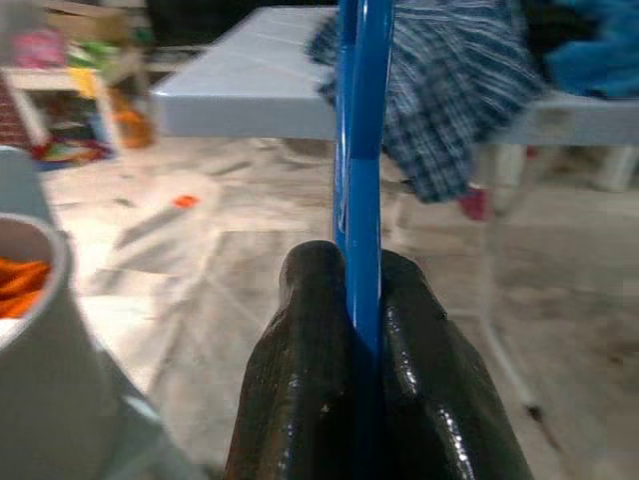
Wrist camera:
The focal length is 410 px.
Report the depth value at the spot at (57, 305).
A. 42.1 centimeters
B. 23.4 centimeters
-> A.
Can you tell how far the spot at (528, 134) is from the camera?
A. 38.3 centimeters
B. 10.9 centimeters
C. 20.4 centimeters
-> A.
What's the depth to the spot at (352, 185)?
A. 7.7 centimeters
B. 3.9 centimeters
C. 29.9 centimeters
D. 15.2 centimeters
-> A.
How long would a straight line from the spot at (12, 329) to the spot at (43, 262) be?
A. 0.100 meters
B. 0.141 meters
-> B.
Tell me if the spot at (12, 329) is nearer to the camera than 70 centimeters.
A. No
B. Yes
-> B.
